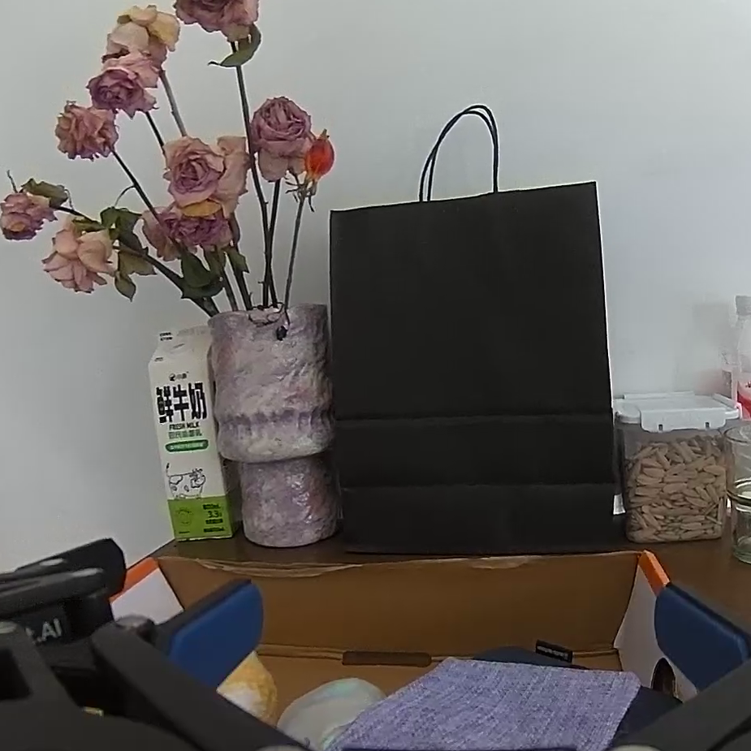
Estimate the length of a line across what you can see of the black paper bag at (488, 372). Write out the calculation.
Actual size ~ 25.2 cm
Edge pixels: (331, 381), (610, 366)
Apparent size = sqrt((610 - 331)**2 + (381 - 366)**2) = 279 px
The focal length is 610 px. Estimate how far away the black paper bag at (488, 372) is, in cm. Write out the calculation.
Distance from the camera = focal length * actual size / apparent size = 610 * 25.2 / 279 = 55.1 cm
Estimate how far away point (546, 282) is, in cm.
50.0
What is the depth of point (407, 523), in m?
0.561
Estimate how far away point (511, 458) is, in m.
0.535
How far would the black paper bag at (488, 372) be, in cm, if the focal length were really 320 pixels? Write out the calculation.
Distance from the camera = focal length * actual size / apparent size = 320 * 25.2 / 279 = 28.9 cm
